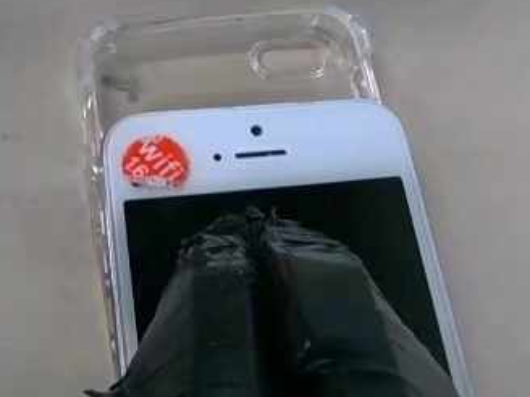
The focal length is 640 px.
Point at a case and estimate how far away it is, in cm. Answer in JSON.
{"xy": [227, 68], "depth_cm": 12.9}
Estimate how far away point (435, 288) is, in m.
0.11
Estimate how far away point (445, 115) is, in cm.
12.9
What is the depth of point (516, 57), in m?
0.14
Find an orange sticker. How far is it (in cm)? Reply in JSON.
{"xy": [147, 160], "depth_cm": 11.2}
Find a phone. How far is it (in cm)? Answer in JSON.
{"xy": [340, 205], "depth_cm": 11.5}
